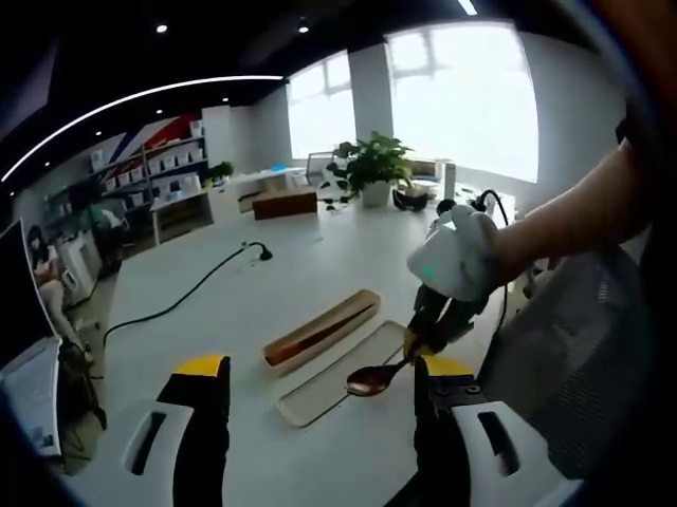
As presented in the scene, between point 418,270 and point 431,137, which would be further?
point 431,137

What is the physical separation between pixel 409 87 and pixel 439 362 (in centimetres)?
294.9

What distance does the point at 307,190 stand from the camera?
1.04 metres

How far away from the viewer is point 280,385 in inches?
11.14

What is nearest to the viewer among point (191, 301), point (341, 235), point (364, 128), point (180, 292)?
point (191, 301)

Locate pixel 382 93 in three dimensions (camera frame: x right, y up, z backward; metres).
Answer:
(0.680, 2.078, -2.256)

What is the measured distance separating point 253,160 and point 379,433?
21.391 feet

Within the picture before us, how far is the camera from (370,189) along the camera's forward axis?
1.01 meters

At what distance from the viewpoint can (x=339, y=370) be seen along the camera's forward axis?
0.30 meters

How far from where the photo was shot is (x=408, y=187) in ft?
3.40

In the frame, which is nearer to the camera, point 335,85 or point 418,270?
point 418,270

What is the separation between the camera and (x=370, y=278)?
519mm

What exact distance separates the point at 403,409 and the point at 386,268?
0.36 meters

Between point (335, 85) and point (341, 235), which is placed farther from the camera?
point (335, 85)

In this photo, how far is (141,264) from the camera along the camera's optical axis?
2.274 feet

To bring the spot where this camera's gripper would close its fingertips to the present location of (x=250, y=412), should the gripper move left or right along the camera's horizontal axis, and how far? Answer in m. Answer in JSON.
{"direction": "left", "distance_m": 0.106}

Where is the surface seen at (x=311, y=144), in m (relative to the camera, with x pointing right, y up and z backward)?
(-0.334, 2.102, -3.845)

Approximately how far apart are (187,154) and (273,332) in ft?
19.25

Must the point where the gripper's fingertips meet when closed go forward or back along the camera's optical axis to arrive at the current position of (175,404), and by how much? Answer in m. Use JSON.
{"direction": "back", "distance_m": 0.072}

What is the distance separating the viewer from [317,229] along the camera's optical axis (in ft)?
2.72

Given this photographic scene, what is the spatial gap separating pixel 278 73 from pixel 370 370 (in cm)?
533.0

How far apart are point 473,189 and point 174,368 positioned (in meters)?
1.97

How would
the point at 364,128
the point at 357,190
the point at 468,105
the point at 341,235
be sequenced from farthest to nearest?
the point at 364,128
the point at 468,105
the point at 357,190
the point at 341,235

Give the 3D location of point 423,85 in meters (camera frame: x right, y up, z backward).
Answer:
(1.089, 1.970, -1.848)

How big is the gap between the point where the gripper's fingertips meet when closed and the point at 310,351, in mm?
226

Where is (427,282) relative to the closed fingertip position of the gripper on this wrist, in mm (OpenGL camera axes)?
(84, 28, -47)

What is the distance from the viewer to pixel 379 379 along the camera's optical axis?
22.2cm
